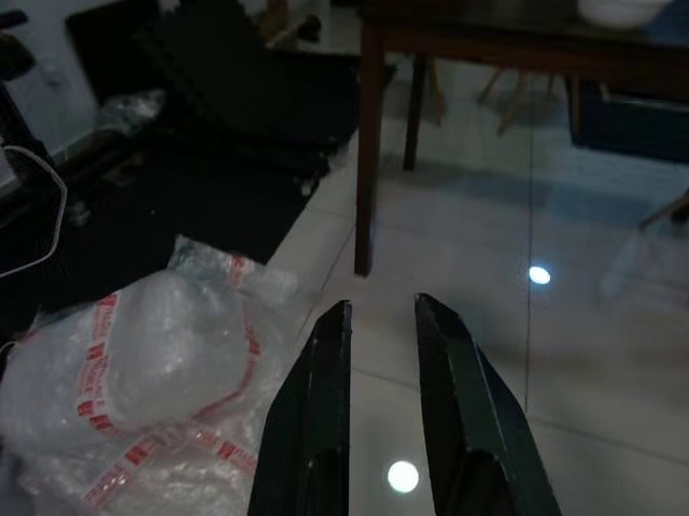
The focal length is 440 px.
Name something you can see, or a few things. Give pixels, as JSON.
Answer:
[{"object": "clear plastic bag", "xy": [163, 366]}]

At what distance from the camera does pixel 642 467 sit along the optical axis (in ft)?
2.597

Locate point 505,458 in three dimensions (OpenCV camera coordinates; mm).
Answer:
(23, 30, 63)

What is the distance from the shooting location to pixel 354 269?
1.165m

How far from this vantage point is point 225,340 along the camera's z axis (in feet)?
2.380

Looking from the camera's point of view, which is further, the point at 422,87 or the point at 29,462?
the point at 422,87

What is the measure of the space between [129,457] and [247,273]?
19.06 inches

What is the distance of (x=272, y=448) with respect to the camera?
2.76 inches

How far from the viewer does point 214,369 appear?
0.680 meters

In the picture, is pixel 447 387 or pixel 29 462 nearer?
pixel 447 387

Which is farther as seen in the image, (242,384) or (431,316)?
(242,384)

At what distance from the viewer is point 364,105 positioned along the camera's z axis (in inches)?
32.65

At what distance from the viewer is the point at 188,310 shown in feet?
2.259

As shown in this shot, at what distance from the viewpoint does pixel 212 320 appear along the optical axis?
72.0 cm

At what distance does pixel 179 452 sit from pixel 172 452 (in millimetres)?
10

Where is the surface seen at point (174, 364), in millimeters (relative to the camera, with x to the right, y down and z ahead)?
(-246, 159, 626)

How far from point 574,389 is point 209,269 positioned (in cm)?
84.5
